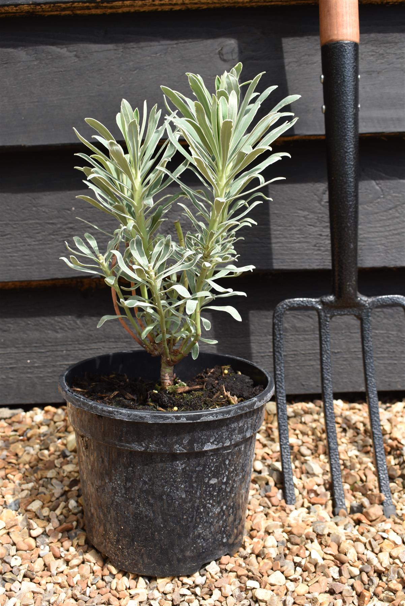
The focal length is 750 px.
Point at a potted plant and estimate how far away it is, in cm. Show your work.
Location: (165, 303)
Endpoints: (154, 572), (190, 74)
Apparent span = sqrt((190 - 154)^2 + (572 - 74)^2) = 499 px
Physical span: about 45.9 cm
Depth = focal length * physical span / apparent span = 750 * 45.9 / 499 = 69.0 cm
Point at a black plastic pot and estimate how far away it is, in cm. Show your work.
Location: (165, 469)
Endpoints: (154, 359), (174, 575)
Apparent span = sqrt((174 - 154)^2 + (575 - 359)^2) = 217 px
Physical span: about 19.8 cm
Depth = focal length * physical span / apparent span = 750 * 19.8 / 217 = 68.4 cm
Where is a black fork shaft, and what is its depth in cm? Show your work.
Location: (343, 162)
Endpoints: (339, 40), (345, 304)
Apparent span = sqrt((345 - 339)^2 + (304 - 40)^2) = 264 px
Physical span: about 28.2 cm
Depth = focal length * physical span / apparent span = 750 * 28.2 / 264 = 80.1 cm
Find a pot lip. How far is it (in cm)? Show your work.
Location: (158, 413)
Endpoints: (65, 399), (267, 400)
Apparent span = sqrt((267 - 65)^2 + (400 - 399)^2) = 202 px
Physical span: about 17.7 cm
Depth = focal length * physical span / apparent span = 750 * 17.7 / 202 = 65.7 cm
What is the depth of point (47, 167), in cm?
88.0
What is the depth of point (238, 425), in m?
0.677
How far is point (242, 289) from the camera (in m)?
0.929
